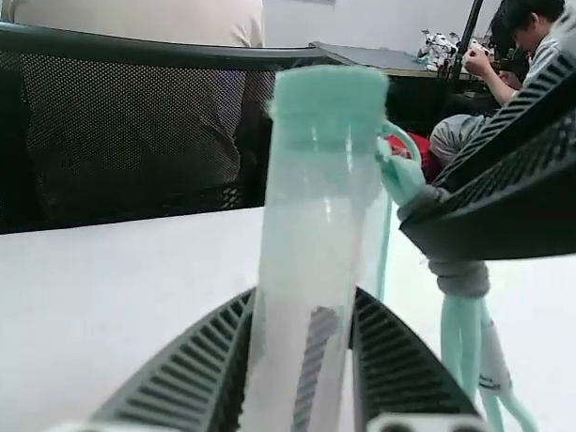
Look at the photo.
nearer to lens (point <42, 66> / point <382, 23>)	Point <42, 66>.
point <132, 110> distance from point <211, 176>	17.1 centimeters.
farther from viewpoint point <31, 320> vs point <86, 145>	Point <86, 145>.
